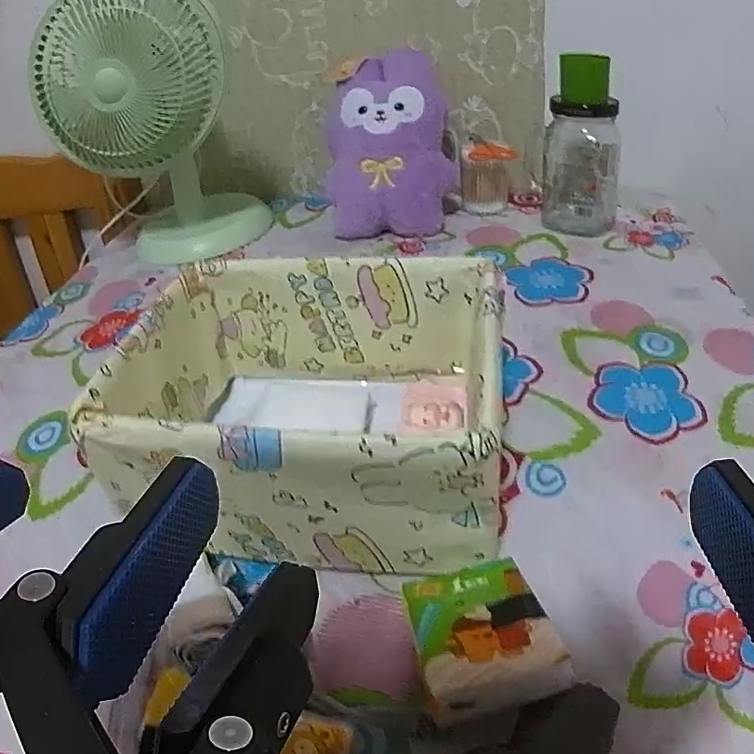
Which way, left or right, would the green desk fan @ <129, 56> travel in the picture if someone kicked it straight away from the purple plush bunny @ <392, 173>?
Left
Suppose the small box @ <491, 652> exactly fills one box and the purple plush bunny @ <392, 173> exactly fills another. Which box holds the purple plush bunny @ <392, 173>, the smaller box or the bigger box?
The bigger box
Rotate this image 180 degrees: would the green desk fan @ <129, 56> then appear lower than the purple plush bunny @ <392, 173>?
Yes
Looking from the camera, where would a wedge on the purple plush bunny @ <392, 173> stop it from drifting sideways into the green desk fan @ <129, 56>, right or left?
Left
If you moved each item into the custom-cut foam slot meant for the other, which would refuse to go in, the small box @ <491, 652> or the purple plush bunny @ <392, 173>?
The purple plush bunny
